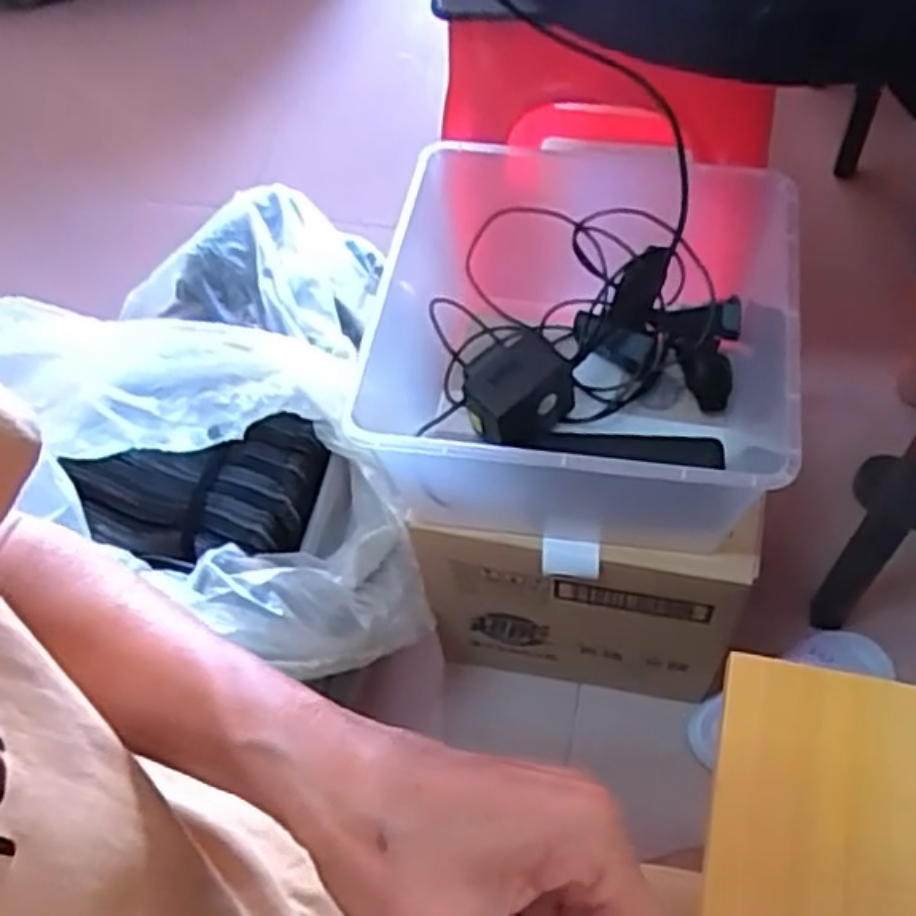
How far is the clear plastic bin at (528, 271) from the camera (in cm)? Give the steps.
Opposite edges: (360, 351), (800, 351)
Physical span ~ 34.9 cm
Span in the image = 800 - 360 = 440 px
Focal length ~ 890 px
Distance = focal length * physical span / span in the image = 890 * 34.9 / 440 = 70.6 cm
